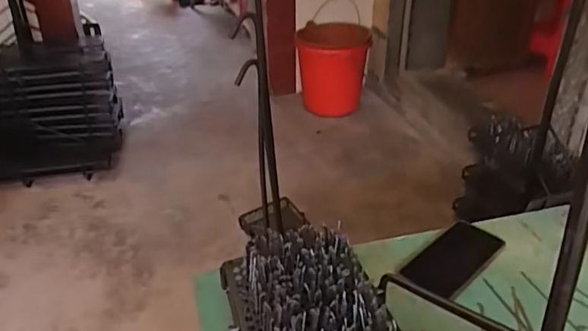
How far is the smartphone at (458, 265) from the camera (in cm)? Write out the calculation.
Opposite edges: (423, 288), (483, 229)
True span across the view ≈ 11.3 cm
Apparent span = √((483 - 423)² + (288 - 229)²) = 84 px
Focal length ≈ 520 px
Distance = focal length × true span / apparent span = 520 × 11.3 / 84 = 70.0 cm
